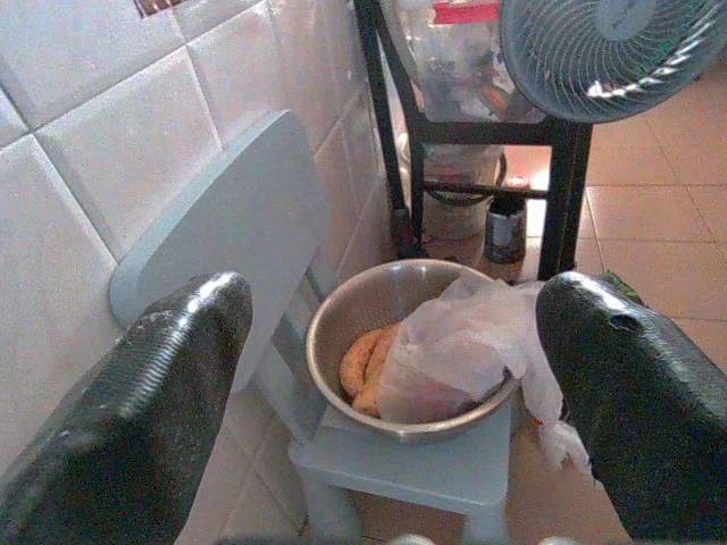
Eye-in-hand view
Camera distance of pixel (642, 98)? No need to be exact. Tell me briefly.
Around 533 millimetres.
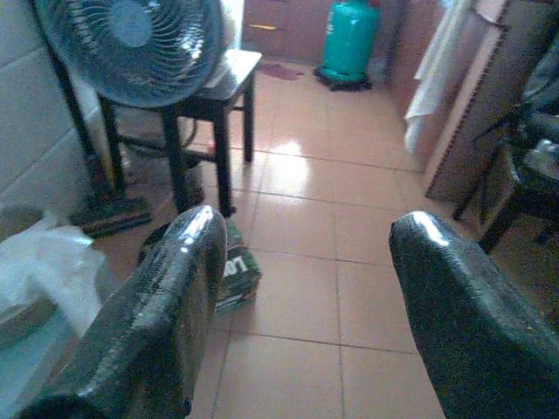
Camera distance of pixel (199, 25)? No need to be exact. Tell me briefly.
Around 498 millimetres.
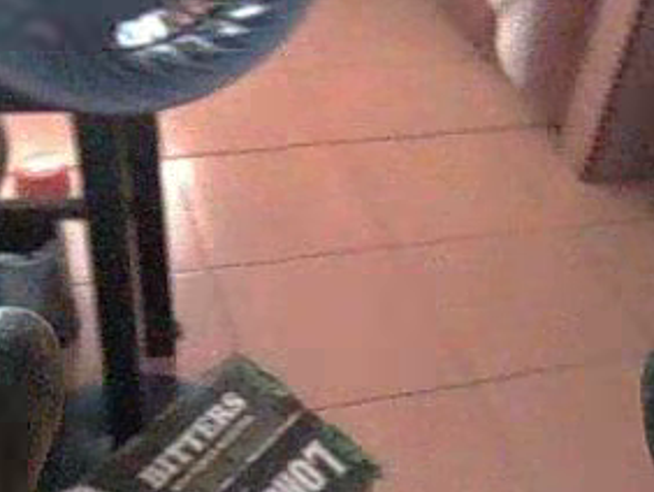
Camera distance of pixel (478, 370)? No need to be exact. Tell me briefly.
Around 1117 millimetres.
